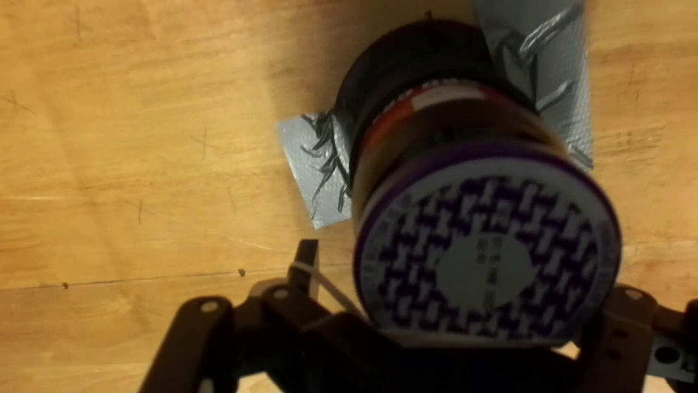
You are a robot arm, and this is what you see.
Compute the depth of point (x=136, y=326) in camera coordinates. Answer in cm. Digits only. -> 30.3
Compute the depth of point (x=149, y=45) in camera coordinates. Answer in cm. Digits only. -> 21.4
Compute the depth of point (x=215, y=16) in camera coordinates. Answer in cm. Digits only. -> 20.5
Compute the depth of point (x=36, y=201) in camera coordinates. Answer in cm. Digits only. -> 26.1
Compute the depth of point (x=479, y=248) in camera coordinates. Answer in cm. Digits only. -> 9.9
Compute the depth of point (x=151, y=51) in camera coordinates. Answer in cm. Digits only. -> 21.5
